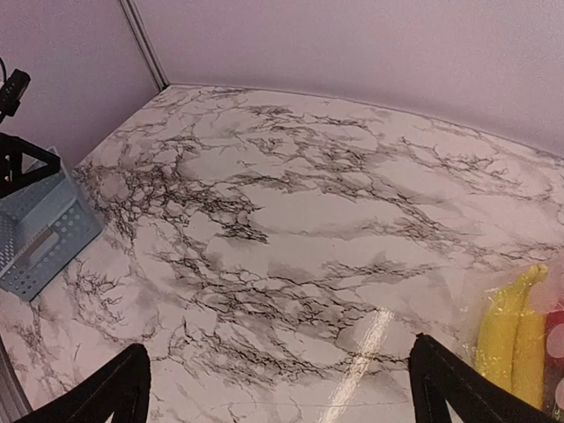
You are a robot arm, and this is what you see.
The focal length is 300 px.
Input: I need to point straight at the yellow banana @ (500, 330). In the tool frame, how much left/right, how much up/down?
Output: Go 208 mm to the right and 106 mm down.
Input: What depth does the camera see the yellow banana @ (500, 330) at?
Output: Approximately 211 mm.
